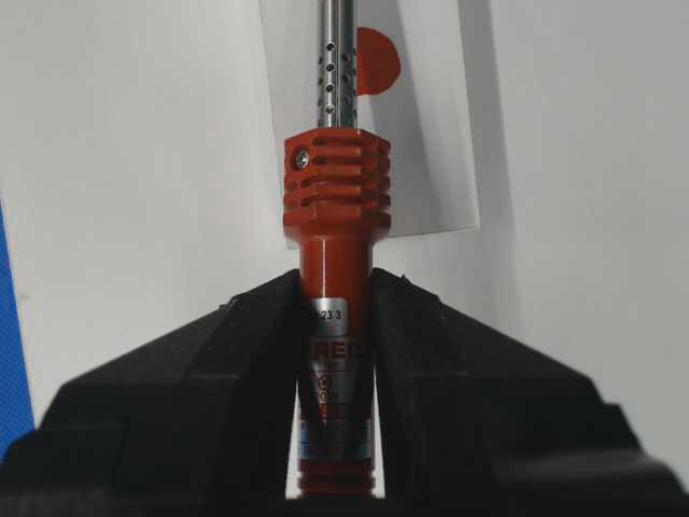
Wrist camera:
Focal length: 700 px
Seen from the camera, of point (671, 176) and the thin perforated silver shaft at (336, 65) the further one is point (671, 176).
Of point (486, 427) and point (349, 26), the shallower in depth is point (486, 427).
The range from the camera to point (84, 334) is 21.3 cm.
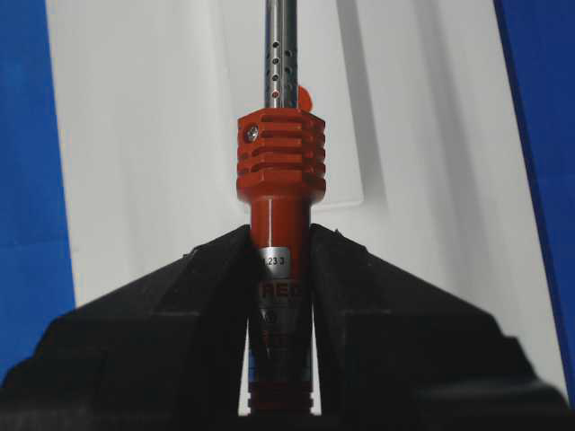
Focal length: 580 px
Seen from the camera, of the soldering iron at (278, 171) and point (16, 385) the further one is the soldering iron at (278, 171).
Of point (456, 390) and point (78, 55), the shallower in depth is point (456, 390).
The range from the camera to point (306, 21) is 27.9 cm.
